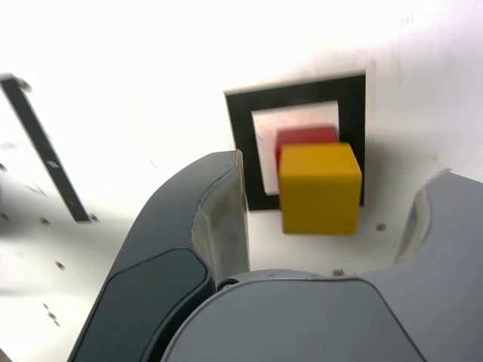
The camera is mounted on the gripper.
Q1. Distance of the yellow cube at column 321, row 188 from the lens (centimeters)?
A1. approximately 15.8 centimeters

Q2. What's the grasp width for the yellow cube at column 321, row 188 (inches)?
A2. approximately 1.6 inches

